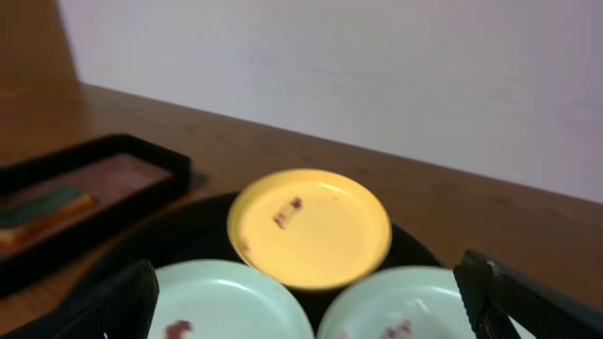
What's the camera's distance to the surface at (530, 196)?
20.0 in
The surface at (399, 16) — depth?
20.4 in
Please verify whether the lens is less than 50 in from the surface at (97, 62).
yep
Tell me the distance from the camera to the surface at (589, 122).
18.4 in
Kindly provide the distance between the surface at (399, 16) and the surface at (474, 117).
8.6 in
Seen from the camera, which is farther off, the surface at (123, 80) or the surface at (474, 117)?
the surface at (123, 80)
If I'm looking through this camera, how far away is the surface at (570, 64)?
17.8 in
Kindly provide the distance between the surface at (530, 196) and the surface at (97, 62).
42.9 in
